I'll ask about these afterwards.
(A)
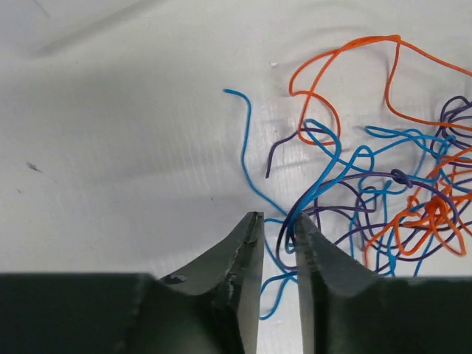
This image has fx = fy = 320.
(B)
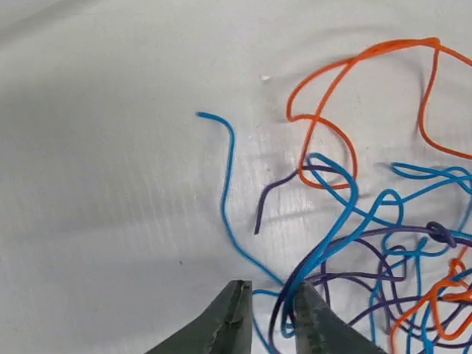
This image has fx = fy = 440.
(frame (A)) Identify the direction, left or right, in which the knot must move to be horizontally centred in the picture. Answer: left
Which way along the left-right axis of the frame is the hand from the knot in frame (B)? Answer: left
